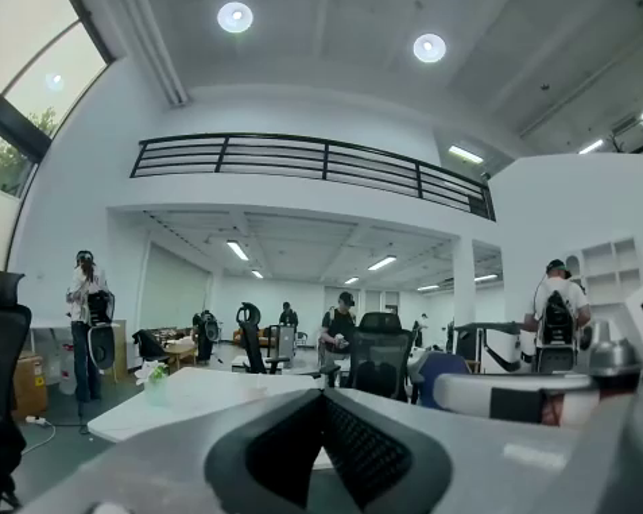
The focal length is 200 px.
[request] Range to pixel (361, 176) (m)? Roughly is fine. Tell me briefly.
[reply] The depth is 2.8 meters.
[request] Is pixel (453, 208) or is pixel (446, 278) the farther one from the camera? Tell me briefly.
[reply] Farther: pixel (446, 278)
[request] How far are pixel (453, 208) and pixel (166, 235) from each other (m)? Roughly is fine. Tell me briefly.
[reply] Straight line: 5.3 meters.
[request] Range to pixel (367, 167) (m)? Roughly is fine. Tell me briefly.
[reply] 2.9 meters from the camera.
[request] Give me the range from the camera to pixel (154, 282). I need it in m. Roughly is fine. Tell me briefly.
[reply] It's roughly 3.4 meters from the lens.
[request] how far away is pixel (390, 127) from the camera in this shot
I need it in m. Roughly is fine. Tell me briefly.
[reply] Close to 3.3 meters.
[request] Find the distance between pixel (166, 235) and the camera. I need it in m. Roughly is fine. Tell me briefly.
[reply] 3.7 meters, roughly.
